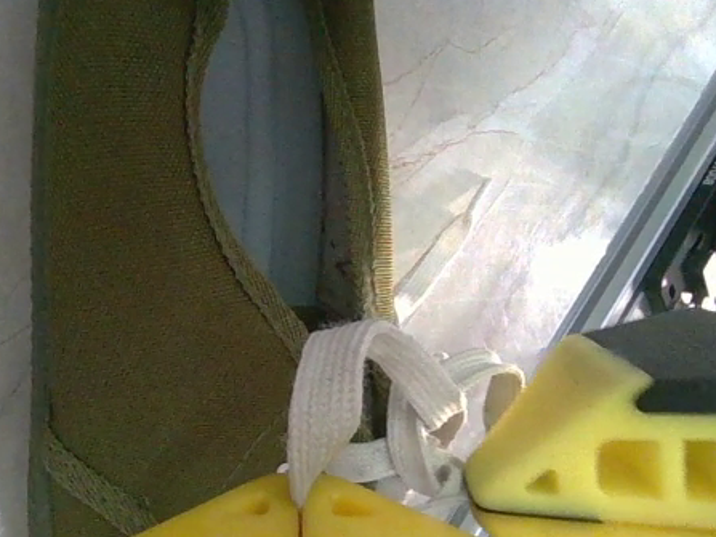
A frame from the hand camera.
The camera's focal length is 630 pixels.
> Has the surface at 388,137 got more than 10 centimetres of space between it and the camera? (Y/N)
Y.
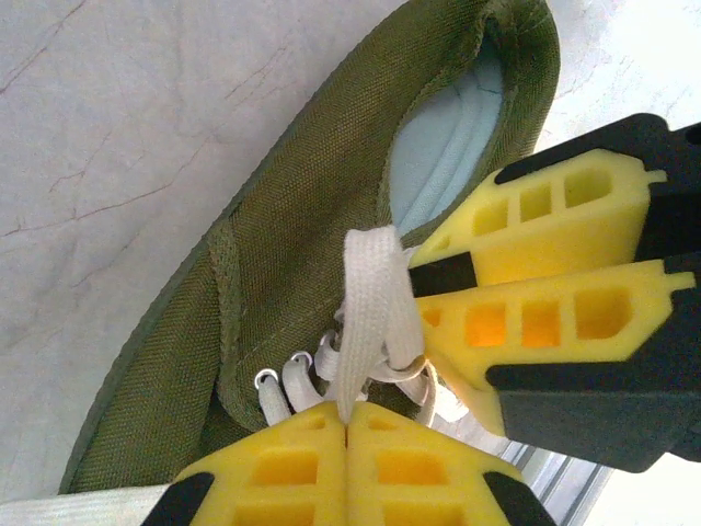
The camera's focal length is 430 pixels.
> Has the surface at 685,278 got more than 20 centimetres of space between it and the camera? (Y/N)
N.
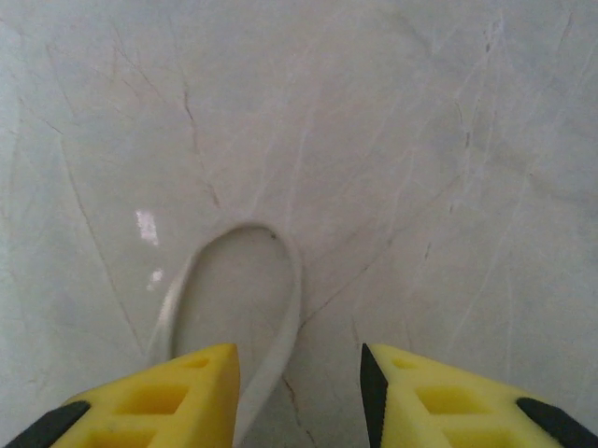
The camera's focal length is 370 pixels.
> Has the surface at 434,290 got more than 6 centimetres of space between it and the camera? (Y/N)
Y.
